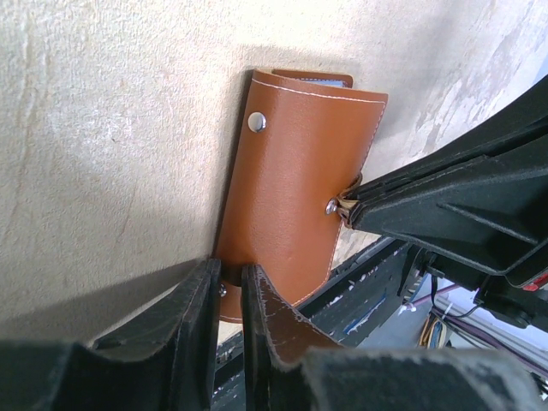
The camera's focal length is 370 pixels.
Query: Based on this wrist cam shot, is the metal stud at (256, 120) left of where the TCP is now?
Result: no
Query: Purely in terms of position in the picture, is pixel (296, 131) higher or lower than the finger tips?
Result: higher
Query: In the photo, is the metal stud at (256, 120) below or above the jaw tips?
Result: above
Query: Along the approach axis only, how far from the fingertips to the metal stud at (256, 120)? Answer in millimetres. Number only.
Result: 26
